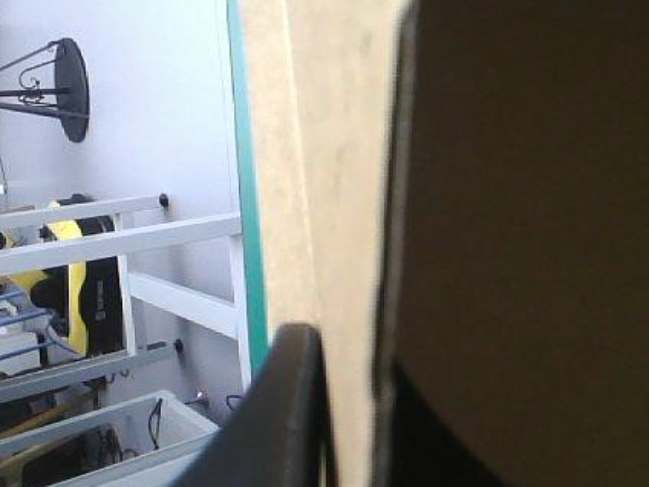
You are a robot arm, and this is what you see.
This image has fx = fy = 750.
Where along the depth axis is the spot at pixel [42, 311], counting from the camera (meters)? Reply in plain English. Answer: From the lens, the spot at pixel [42, 311] is about 3.46 m away.
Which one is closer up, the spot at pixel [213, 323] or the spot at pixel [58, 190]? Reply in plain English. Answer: Of the two, the spot at pixel [213, 323] and the spot at pixel [58, 190], the one nearest the camera is the spot at pixel [213, 323].
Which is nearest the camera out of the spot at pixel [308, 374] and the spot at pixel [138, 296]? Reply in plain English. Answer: Between the spot at pixel [308, 374] and the spot at pixel [138, 296], the one that comes first in depth is the spot at pixel [308, 374].
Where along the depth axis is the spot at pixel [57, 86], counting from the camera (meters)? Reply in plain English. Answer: The camera sees the spot at pixel [57, 86] at a depth of 3.69 m.
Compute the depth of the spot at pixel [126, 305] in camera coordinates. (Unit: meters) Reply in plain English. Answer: The spot at pixel [126, 305] sits 2.91 m from the camera.
